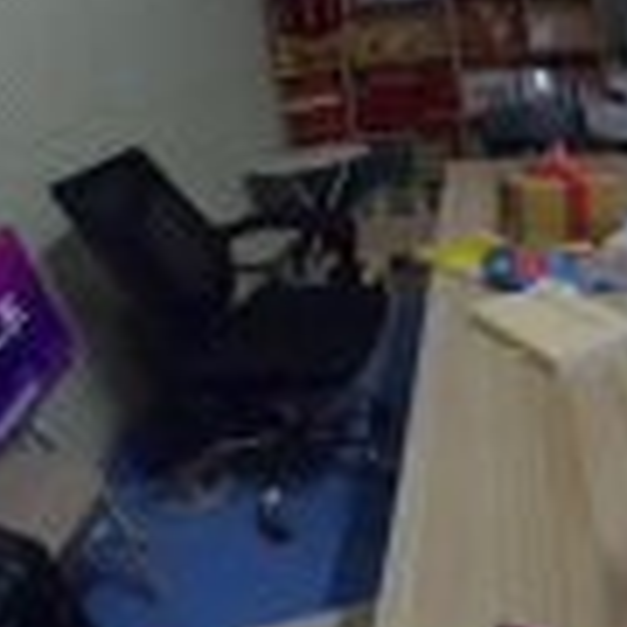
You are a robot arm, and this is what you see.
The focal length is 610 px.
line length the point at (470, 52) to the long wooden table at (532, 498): 9.8 feet.
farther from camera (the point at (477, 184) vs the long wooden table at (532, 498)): The point at (477, 184).
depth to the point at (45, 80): 5.1 feet.
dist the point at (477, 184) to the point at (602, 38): 6.6 feet.
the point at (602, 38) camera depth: 9.1 feet.
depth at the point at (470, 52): 9.7 feet.
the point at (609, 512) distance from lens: 1.4 feet.
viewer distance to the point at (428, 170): 11.3 feet.
